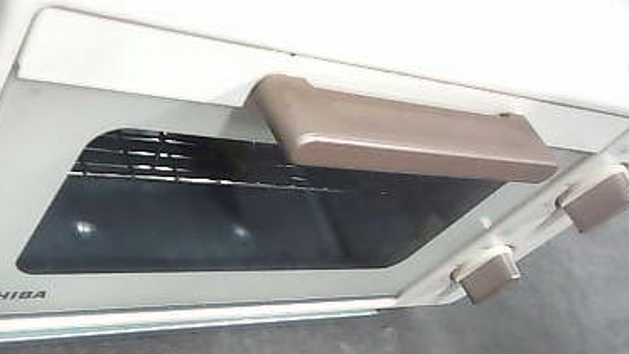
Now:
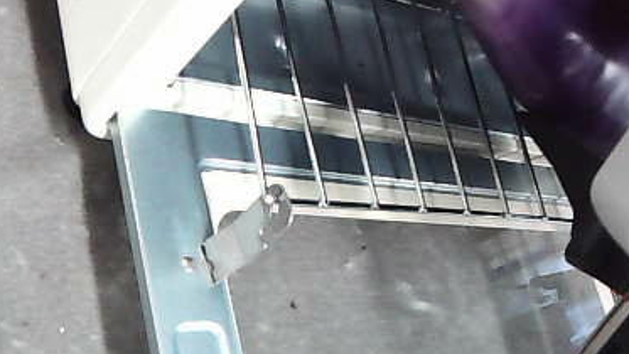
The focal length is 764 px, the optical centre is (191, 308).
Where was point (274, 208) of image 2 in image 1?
moved
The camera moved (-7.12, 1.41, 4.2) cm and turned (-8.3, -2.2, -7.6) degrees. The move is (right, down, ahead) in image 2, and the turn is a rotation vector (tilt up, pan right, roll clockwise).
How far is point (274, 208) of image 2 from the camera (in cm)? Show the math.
In image 1: it moved, so can't triangulate
Depth by eye: about 22.9 cm
